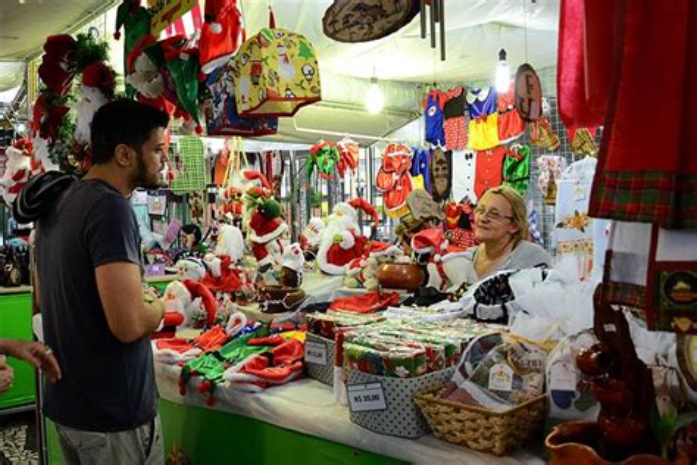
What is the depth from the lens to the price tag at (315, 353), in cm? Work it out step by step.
Edges: (315, 342), (315, 364)
True span across the view ≈ 7.2 cm
Apparent span = 364 − 342 = 22 px
Focal length ≈ 660 px
Distance from the camera = focal length × true span / apparent span = 660 × 7.2 / 22 = 216.0 cm
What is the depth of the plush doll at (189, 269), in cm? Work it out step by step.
Edges: (176, 269), (206, 269)
True span across the view ≈ 18.9 cm
Apparent span = 206 − 176 = 30 px
Distance from the camera = focal length × true span / apparent span = 660 × 18.9 / 30 = 415.8 cm
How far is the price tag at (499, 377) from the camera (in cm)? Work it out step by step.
Edges: (500, 362), (500, 391)
True span across the view ≈ 7.0 cm
Apparent span = 391 − 362 = 29 px
Distance from the camera = focal length × true span / apparent span = 660 × 7.0 / 29 = 159.3 cm
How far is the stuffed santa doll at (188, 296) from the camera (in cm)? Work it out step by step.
Edges: (164, 302), (216, 302)
True span across the view ≈ 26.5 cm
Apparent span = 216 − 164 = 52 px
Distance from the camera = focal length × true span / apparent span = 660 × 26.5 / 52 = 336.3 cm
